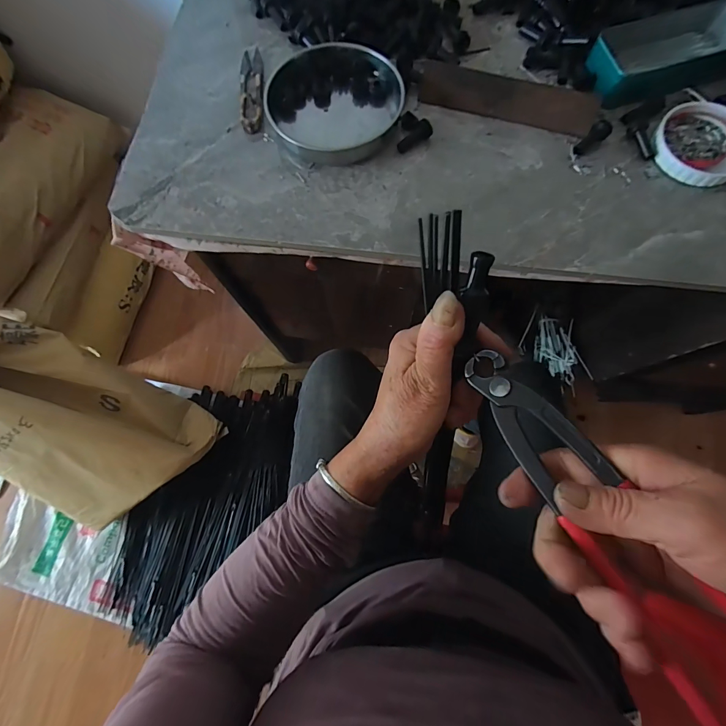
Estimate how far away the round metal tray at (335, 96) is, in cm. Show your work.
Edge pixels: (263, 104), (404, 104)
Actual span ≈ 14.8 cm
Span in the image = 404 - 263 = 141 px
Focal length ≈ 370 px
Distance = focal length * actual span / span in the image = 370 * 14.8 / 141 = 38.8 cm
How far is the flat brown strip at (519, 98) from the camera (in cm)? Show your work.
Edge pixels: (418, 79), (597, 118)
Actual span ≈ 19.1 cm
Span in the image = sqrt((597 - 418)^2 + (118 - 79)^2) = 183 px
Distance = focal length * actual span / span in the image = 370 * 19.1 / 183 = 38.6 cm
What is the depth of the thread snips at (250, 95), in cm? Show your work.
Edge pixels: (252, 49), (251, 135)
Actual span ≈ 9.6 cm
Span in the image = sqrt((252 - 251)^2 + (135 - 49)^2) = 86 px
Distance = focal length * actual span / span in the image = 370 * 9.6 / 86 = 41.3 cm
